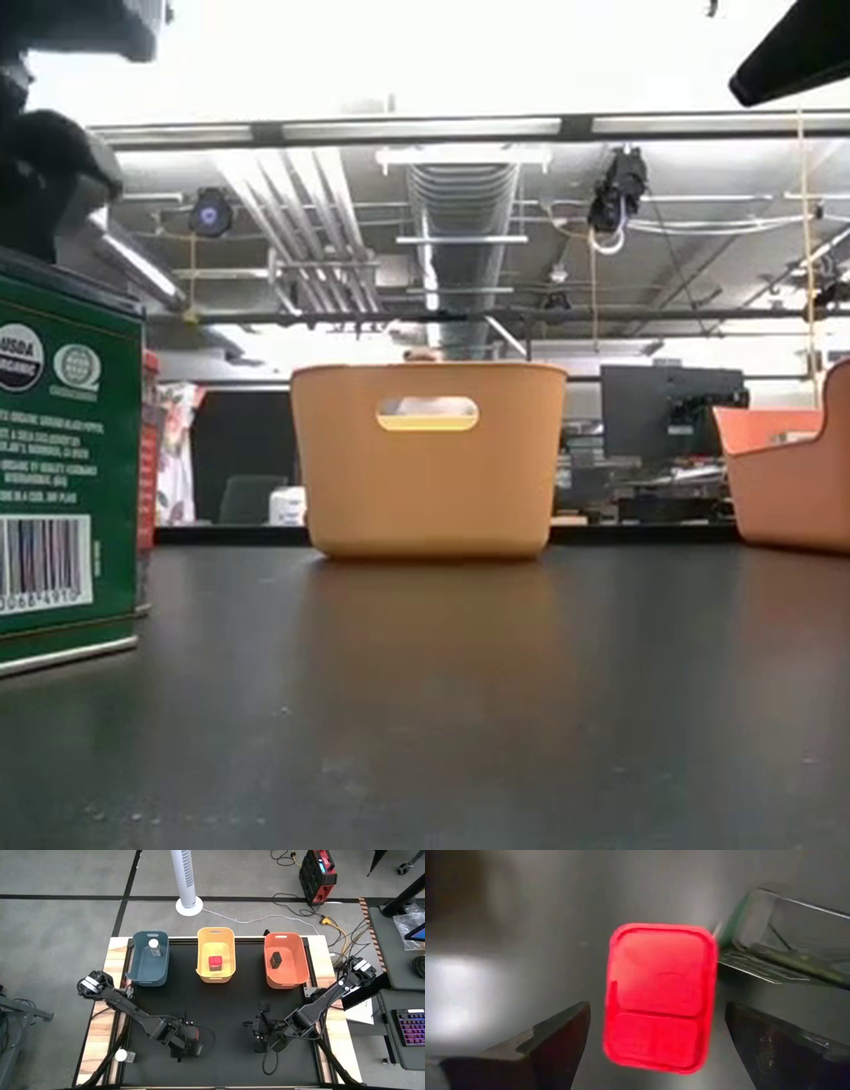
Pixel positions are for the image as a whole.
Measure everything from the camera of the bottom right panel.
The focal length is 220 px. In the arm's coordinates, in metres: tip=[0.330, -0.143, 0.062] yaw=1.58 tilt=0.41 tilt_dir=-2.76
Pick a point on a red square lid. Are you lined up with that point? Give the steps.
Red square lid: pixel (661, 996)
Spot straight below the gripper: (659, 1010)
Offset right in the picture ~ 0.002 m
Offset up in the picture ~ 0.008 m
Picture right, in the arm's axes = (cos(yaw), sin(yaw)) = (cos(1.58), sin(1.58)) = (-0.009, 1.000)
Picture up, in the arm's axes = (-sin(yaw), cos(yaw)) = (-1.000, -0.009)
Move = offset right * picture right + offset up * picture up = 0.002 * (-0.009, 1.000) + 0.008 * (-1.000, -0.009) = (-0.008, 0.002) m
Target = tip + move = (0.330, -0.143) + (-0.008, 0.002) = (0.322, -0.141) m
Distance to move = sqrt((-0.008)**2 + 0.002**2) = 0.008 m
Lined up (within 0.02 m)? 0.008 < 0.02, so yes
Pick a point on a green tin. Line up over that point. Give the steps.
Green tin: pixel (784, 937)
Spot straight below the gripper: (659, 1010)
Offset right in the picture ~ 0.089 m
Offset up in the picture ~ 0.047 m
Picture right, in the arm's axes = (cos(yaw), sin(yaw)) = (cos(1.58), sin(1.58)) = (-0.009, 1.000)
Picture up, in the arm's axes = (-sin(yaw), cos(yaw)) = (-1.000, -0.009)
Move = offset right * picture right + offset up * picture up = 0.089 * (-0.009, 1.000) + 0.047 * (-1.000, -0.009) = (-0.048, 0.089) m
Target = tip + move = (0.330, -0.143) + (-0.048, 0.089) = (0.282, -0.054) m
Distance to move = sqrt((-0.048)**2 + 0.089**2) = 0.101 m
Lined up to begin with (within 0.02 m)? 0.101 >= 0.02, so no
